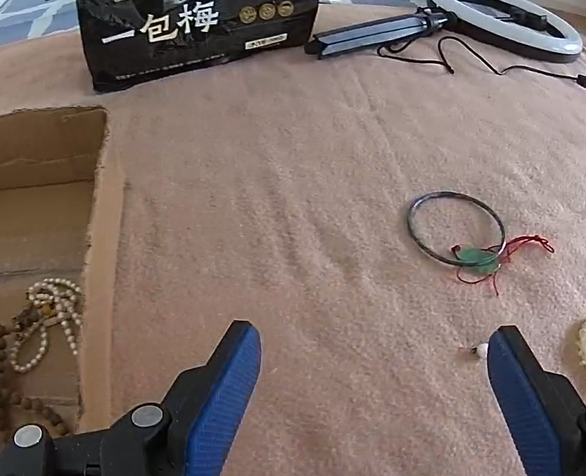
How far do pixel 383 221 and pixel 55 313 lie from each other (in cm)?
21.7

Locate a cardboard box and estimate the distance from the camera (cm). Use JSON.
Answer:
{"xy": [17, 129], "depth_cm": 25.0}

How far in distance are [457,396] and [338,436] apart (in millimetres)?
68

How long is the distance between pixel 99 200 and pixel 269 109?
19.2 centimetres

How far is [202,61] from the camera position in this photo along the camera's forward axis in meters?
0.391

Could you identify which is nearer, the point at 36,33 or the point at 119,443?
the point at 119,443

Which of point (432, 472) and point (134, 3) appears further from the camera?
point (134, 3)

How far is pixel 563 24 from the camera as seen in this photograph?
21.12 inches

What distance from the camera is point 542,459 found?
0.213ft

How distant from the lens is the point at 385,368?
22.0 centimetres

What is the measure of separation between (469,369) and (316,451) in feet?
0.318

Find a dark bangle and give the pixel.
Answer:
(457, 227)

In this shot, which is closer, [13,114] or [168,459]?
[168,459]

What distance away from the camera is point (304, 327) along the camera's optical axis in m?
0.234

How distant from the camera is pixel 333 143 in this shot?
0.332 meters

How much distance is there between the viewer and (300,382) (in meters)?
0.215

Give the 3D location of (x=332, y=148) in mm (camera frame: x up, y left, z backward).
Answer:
(69, -30, -329)

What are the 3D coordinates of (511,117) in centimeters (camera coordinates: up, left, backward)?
(12.1, -21.4, -37.9)

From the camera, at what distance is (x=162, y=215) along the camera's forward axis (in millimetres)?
280
